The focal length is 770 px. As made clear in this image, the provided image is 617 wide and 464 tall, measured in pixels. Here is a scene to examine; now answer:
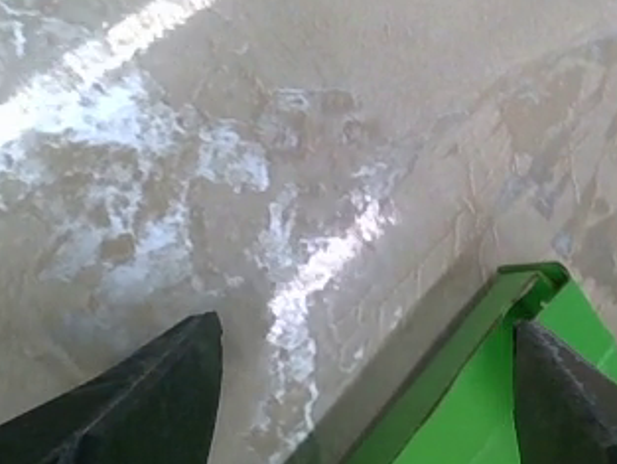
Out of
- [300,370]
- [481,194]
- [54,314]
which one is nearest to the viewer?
[54,314]

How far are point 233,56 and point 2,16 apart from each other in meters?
0.054

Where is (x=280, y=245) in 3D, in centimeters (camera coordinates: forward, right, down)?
(20.6, -0.7, 0.4)

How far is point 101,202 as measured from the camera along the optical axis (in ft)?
0.622

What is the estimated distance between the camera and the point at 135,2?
7.65 inches

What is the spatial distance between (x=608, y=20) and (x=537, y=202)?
73 millimetres

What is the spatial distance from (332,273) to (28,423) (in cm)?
12.1

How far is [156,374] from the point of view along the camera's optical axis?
0.115 meters

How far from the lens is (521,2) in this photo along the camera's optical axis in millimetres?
242

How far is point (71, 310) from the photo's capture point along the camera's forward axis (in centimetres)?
18.6

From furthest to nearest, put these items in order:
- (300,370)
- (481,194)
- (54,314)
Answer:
(481,194) > (300,370) > (54,314)

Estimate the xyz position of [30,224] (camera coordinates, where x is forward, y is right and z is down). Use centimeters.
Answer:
(18.4, -6.2, -0.2)

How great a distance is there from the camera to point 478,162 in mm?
232

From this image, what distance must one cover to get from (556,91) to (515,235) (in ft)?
0.169

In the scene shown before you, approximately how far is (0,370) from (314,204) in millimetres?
85

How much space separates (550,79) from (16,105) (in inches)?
6.28

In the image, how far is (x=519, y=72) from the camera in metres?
0.240

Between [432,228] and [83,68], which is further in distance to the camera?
[432,228]

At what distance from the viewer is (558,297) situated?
0.208 m

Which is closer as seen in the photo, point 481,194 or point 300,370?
point 300,370

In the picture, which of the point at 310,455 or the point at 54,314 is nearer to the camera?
the point at 54,314

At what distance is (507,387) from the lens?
0.711ft

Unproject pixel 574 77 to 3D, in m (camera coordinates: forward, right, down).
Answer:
(0.249, 0.090, -0.052)
